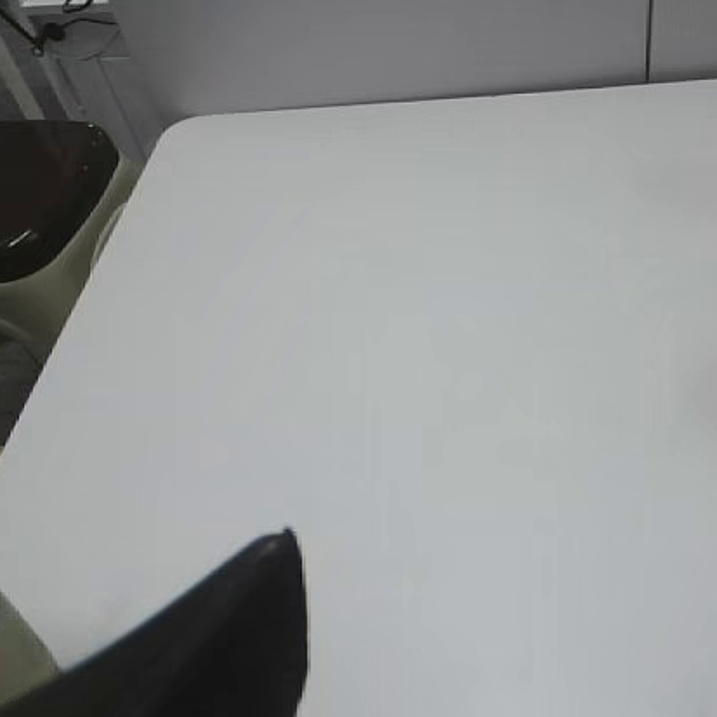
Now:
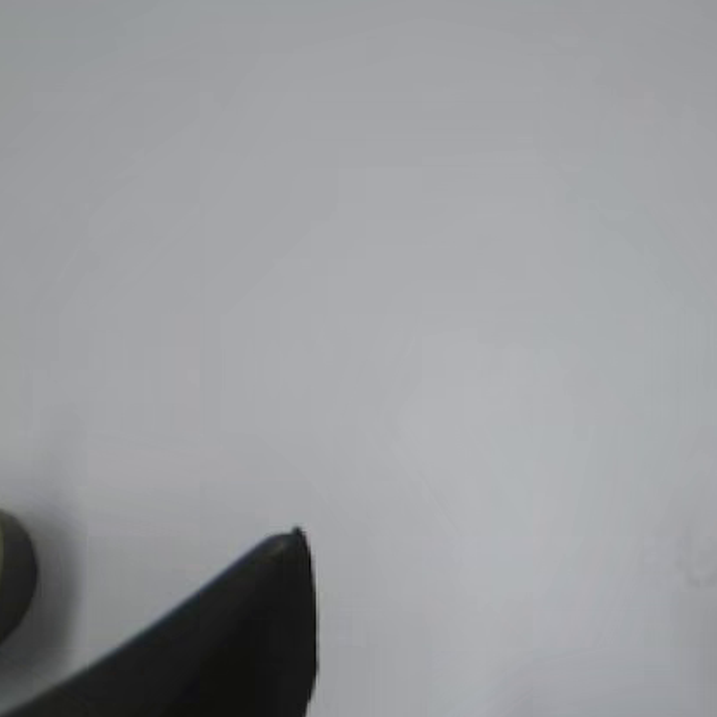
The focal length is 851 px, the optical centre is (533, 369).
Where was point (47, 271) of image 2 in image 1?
[136, 463]
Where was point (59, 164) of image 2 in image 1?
[162, 379]
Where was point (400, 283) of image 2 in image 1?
[441, 477]
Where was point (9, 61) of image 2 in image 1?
[134, 303]
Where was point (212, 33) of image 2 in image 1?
[303, 286]
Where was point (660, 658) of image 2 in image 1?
out of view
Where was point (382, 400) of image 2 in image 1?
[417, 577]
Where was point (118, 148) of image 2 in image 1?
[213, 368]
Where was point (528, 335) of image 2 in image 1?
[554, 524]
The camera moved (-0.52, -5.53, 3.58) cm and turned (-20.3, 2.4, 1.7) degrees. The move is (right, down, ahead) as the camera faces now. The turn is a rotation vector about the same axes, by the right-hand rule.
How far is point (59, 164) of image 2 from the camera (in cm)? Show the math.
Same point in image 1: (162, 379)
Lens distortion: small
With the camera's turn undone = (162, 379) rotated by (20.3, -2.4, -1.7) degrees = (90, 75)
Parallax in y = 75 - 164 = -89 px
Pixels from centre = 75 - 369 = -294 px
Depth = (focal length × move down - pixels from centre × move ahead) / parallax = (851 × (-5.53) - (-294) × 3.58) / (-89) = (-4706.03 - (-1052.52)) / (-89) = -3653.51 / (-89) = 41.1 cm
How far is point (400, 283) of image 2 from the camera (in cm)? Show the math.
Same point in image 1: (441, 477)
Lens distortion: small
With the camera's turn undone = (441, 477) rotated by (20.3, -2.4, -1.7) degrees = (401, 175)
Parallax in y = 175 - 283 = -108 px
Pixels from centre = 175 - 369 = -194 px
Depth = (focal length × move down - pixels from centre × move ahead) / parallax = (851 × (-5.53) - (-194) × 3.58) / (-108) = (-4706.03 - (-694.52)) / (-108) = -4011.51 / (-108) = 37.1 cm
